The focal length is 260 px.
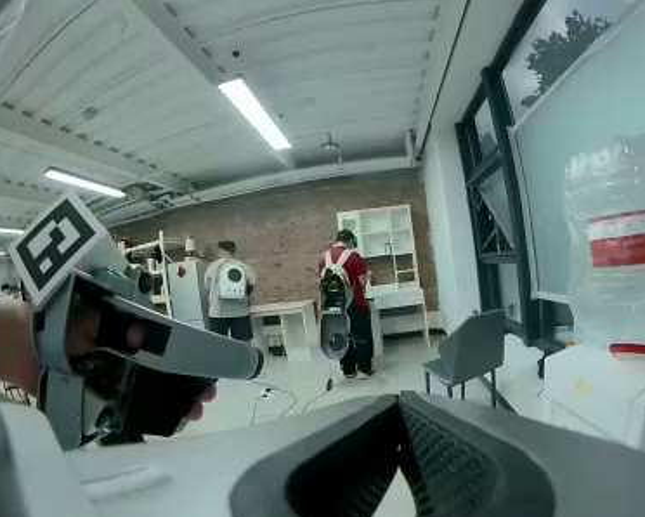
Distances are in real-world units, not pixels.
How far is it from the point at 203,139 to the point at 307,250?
1.520 metres

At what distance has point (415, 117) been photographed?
6.772ft

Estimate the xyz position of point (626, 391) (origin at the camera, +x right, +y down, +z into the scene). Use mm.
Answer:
(375, 179, 171)

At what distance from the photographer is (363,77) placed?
1592 millimetres

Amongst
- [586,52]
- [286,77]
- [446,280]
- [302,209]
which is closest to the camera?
[586,52]

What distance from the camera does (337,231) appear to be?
9.628ft

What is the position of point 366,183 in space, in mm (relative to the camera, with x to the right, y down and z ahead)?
(463, -836, 2839)

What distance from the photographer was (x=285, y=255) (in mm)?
3112

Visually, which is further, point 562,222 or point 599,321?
point 562,222

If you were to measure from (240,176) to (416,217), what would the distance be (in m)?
2.123

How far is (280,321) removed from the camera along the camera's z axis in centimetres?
296.7

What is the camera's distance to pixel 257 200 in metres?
3.184

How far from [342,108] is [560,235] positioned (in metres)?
1.807

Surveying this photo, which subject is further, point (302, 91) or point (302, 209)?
point (302, 209)

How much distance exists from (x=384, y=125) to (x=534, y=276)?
1.828 meters

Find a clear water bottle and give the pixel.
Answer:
[628, 238]

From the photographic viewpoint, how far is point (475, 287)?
1.911 m

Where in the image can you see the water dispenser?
(628, 401)

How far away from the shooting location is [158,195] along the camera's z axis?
10.542ft

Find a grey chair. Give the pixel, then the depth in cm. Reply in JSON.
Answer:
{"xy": [472, 346], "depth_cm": 99.6}
